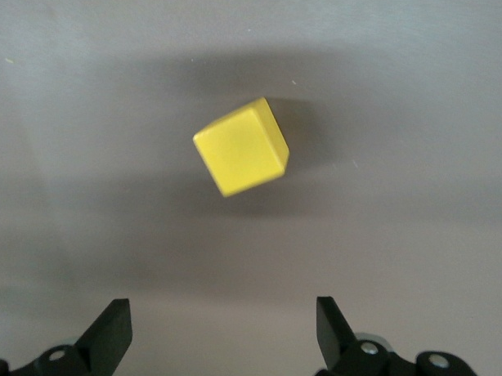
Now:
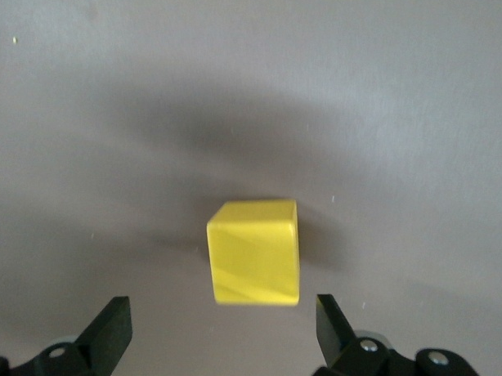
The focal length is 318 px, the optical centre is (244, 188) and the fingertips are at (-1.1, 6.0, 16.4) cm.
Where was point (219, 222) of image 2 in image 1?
[202, 131]
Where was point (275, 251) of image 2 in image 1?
[250, 134]
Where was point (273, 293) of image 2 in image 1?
[262, 171]
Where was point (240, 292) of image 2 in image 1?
[237, 177]
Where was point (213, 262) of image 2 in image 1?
[208, 162]
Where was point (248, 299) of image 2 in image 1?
[246, 181]
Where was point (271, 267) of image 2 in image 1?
[251, 151]
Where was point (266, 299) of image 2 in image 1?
[258, 178]
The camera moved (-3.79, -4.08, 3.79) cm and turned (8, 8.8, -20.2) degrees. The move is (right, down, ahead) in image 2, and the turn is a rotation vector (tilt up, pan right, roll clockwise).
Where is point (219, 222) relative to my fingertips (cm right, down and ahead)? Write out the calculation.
Match in image 1: (202, 131)
Lens distortion: small
Corrected for the turn = (202, 131) rotated by (-8, -8.8, 20.2) degrees = (168, 155)
Parallax in y = 155 − 222 = -67 px
Pixels from centre = 155 − 188 = -33 px
Depth = (focal length × move down − pixels from centre × move ahead) ÷ parallax = (318 × (-4.08) − (-33) × 3.79) ÷ (-67) = (-1297.44 − (-125.07)) ÷ (-67) = -1172.37 ÷ (-67) = 17.5 cm
Right of the camera = (x − centre x) × depth ÷ focal length = (219 − 244) × 17.5 ÷ 318 = -1.4 cm
Down from the camera = (y − centre y) × depth ÷ focal length = (222 − 188) × 17.5 ÷ 318 = 1.9 cm
Offset = (right, down, depth) − fingertips = (-1.4, 1.9, 17.5) − (-1.1, 6.0, 16.4) = (-0.3, -4.1, 1.1) cm
Between the fingers? no
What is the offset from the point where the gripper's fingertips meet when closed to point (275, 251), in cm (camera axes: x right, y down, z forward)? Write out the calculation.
Match in image 1: (250, 134)
Lens distortion: small
Corrected for the turn = (250, 134) rotated by (-8, -8.8, 20.2) degrees = (213, 175)
Parallax in y = 175 − 251 = -76 px
Pixels from centre = 175 − 188 = -13 px
Depth = (focal length × move down − pixels from centre × move ahead) ÷ parallax = (318 × (-4.08) − (-13) × 3.79) ÷ (-76) = (-1297.44 − (-49.27)) ÷ (-76) = -1248.17 ÷ (-76) = 16.4 cm
Right of the camera = (x − centre x) × depth ÷ focal length = (275 − 244) × 16.4 ÷ 318 = 1.6 cm
Down from the camera = (y − centre y) × depth ÷ focal length = (251 − 188) × 16.4 ÷ 318 = 3.2 cm
Offset = (right, down, depth) − fingertips = (1.6, 3.2, 16.4) − (-1.1, 6.0, 16.4) = (2.7, -2.8, 0.0) cm
Between the fingers? no
